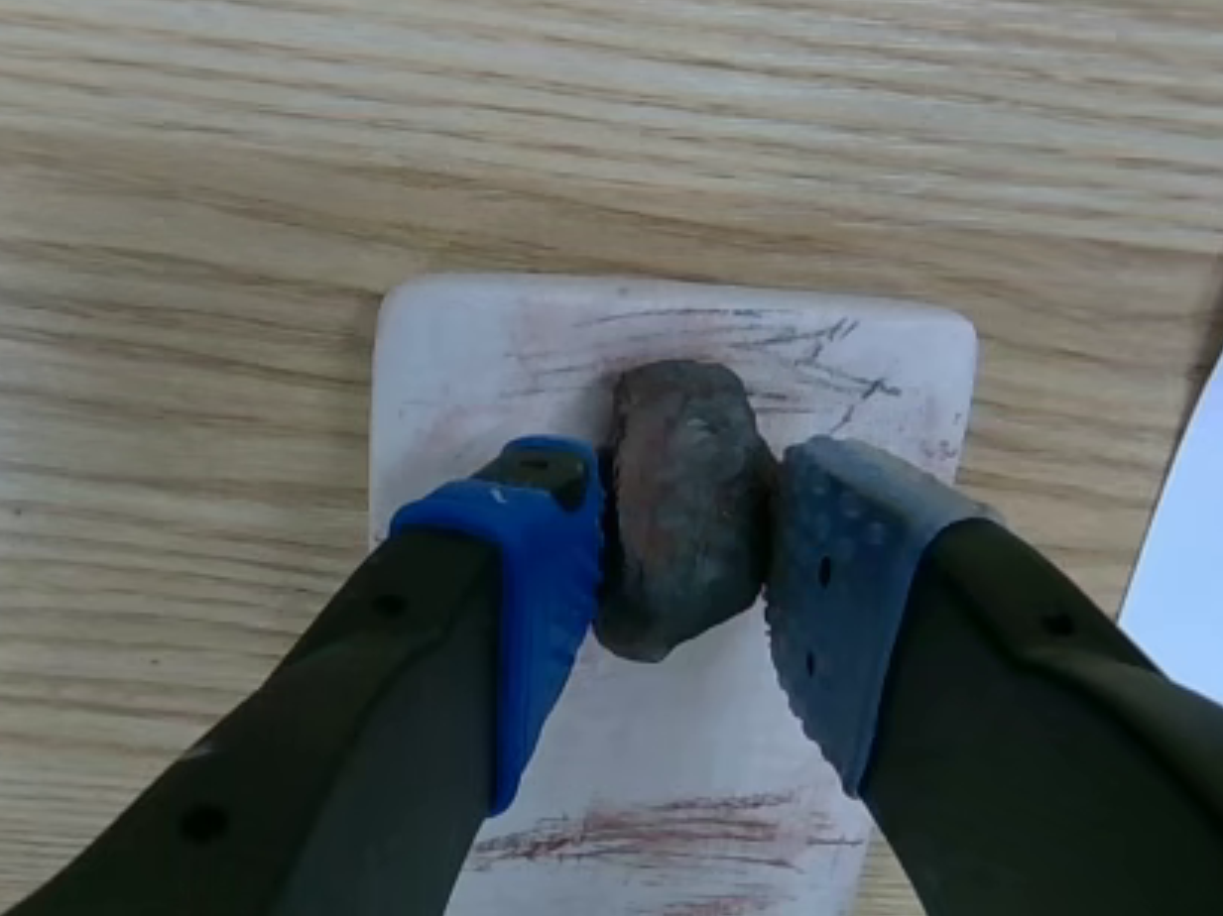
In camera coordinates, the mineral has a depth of 5.2 inches.
